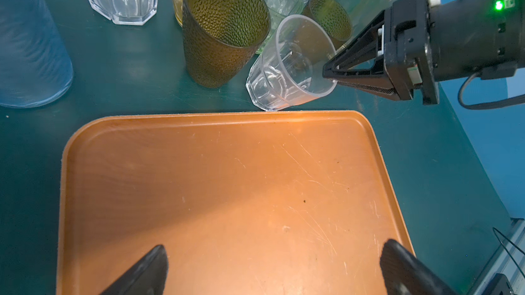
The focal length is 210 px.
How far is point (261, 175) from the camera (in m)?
0.246
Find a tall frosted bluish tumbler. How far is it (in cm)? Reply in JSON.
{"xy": [23, 70], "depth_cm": 14.4}
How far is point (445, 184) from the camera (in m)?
0.412
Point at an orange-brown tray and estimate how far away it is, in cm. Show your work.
Pixel: (261, 194)
Endpoints: (60, 205), (398, 205)
Size in the image = 398 - 60 = 338 px
Physical size ≈ 38.5 cm
Depth = focal length * physical size / size in the image = 210 * 38.5 / 338 = 23.9 cm
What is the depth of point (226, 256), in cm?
20.4
